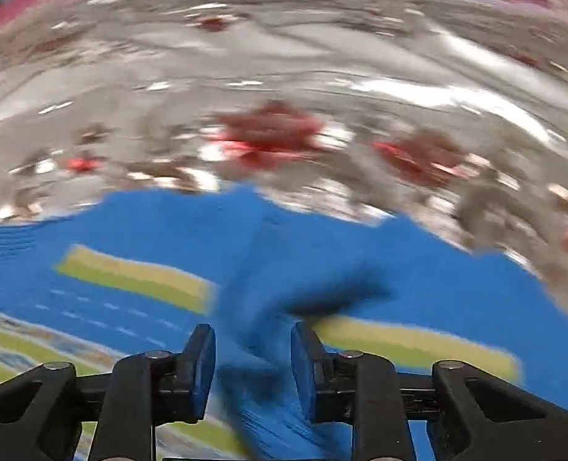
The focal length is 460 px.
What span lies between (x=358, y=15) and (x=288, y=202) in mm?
380

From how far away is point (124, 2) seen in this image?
728 mm

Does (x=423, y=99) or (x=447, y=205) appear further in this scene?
(x=423, y=99)

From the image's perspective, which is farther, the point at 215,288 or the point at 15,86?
the point at 15,86

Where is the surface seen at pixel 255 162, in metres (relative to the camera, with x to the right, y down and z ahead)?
(-0.023, -0.054, 0.359)

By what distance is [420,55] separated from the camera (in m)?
0.475

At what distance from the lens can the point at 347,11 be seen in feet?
1.918

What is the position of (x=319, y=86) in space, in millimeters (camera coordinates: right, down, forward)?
(36, -142, 439)

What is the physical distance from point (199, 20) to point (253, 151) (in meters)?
0.337

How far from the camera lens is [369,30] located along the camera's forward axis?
0.529 meters

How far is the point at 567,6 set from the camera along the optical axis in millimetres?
702

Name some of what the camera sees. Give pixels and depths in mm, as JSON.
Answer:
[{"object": "folded sleeve", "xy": [271, 322], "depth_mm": 236}, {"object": "sweater", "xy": [141, 284], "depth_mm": 259}]

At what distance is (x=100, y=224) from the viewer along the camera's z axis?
0.971 ft

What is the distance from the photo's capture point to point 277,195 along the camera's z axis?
32.9 centimetres

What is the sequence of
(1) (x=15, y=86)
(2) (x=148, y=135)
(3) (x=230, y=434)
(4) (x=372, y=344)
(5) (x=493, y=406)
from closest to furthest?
(5) (x=493, y=406) < (3) (x=230, y=434) < (4) (x=372, y=344) < (2) (x=148, y=135) < (1) (x=15, y=86)

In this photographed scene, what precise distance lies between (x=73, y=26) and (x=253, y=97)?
1.559 ft

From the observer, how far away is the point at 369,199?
32.3cm

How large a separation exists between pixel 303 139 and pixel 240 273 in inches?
6.20
